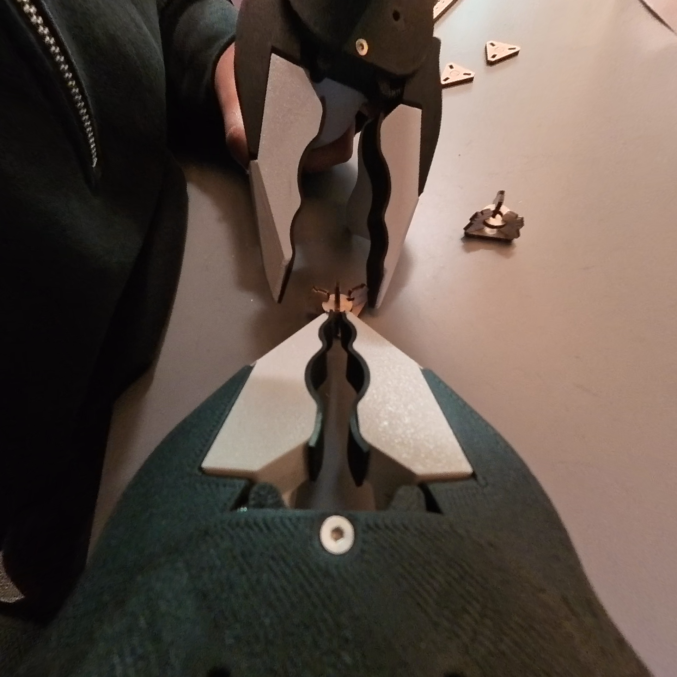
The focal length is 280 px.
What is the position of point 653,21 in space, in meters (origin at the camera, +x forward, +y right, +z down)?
(0.240, 0.266, -0.268)

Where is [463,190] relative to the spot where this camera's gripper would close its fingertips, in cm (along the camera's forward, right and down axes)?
(4.7, 8.8, -9.0)

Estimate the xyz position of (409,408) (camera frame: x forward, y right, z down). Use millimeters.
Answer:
(80, 20, 20)

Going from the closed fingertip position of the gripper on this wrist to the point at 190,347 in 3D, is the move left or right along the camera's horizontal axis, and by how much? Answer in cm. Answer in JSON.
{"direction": "left", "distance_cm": 9.4}

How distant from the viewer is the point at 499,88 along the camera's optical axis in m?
0.233

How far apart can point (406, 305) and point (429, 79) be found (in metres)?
0.114

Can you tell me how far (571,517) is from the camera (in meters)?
0.125

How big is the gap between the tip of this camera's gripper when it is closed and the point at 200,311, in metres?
0.099

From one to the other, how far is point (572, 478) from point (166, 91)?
0.352 metres

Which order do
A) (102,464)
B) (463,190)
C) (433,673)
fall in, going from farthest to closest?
(463,190)
(102,464)
(433,673)

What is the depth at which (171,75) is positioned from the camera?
0.671 ft

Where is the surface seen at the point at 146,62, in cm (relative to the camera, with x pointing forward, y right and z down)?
(17.0, -11.5, -16.5)

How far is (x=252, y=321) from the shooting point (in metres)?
0.182

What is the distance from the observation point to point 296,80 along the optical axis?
0.119 m

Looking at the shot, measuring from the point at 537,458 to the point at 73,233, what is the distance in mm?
245

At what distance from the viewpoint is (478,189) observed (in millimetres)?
198

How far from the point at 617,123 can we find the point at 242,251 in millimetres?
285

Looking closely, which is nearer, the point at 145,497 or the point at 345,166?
the point at 145,497

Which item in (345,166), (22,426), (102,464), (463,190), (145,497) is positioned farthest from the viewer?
(345,166)

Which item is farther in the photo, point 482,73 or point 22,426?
point 482,73

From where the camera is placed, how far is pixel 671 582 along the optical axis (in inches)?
4.48

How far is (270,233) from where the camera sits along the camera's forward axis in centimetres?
13.3

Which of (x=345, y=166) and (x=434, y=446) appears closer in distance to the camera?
(x=434, y=446)

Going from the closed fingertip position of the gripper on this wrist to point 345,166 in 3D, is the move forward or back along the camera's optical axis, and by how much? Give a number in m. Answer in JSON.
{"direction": "forward", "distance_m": 0.070}

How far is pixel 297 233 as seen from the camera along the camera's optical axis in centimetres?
20.4

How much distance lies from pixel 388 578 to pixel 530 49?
0.386 meters

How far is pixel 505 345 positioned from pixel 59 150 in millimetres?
239
